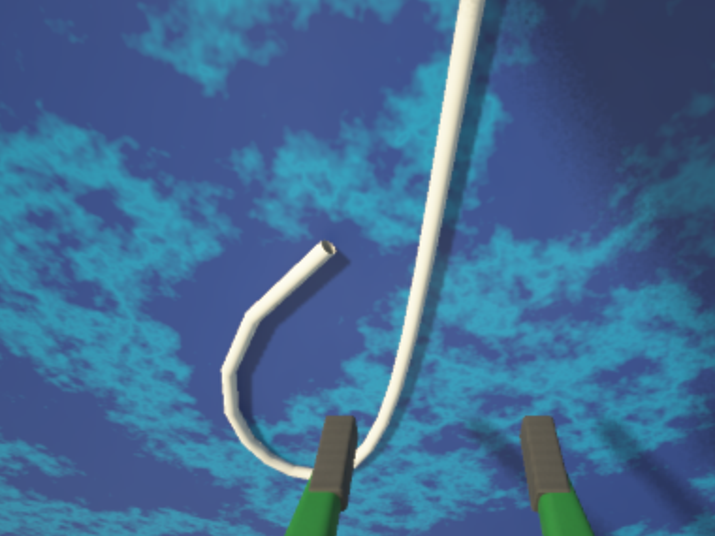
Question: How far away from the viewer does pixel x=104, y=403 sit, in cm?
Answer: It's about 21.7 cm away.

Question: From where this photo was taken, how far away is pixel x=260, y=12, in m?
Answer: Around 0.113 m.

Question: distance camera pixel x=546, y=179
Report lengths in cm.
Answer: I'd say 12.2 cm.

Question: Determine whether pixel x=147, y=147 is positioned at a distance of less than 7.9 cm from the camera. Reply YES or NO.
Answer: NO.

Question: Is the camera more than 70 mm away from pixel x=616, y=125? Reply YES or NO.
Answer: YES.

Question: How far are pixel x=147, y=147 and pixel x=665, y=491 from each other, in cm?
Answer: roughly 26.1 cm

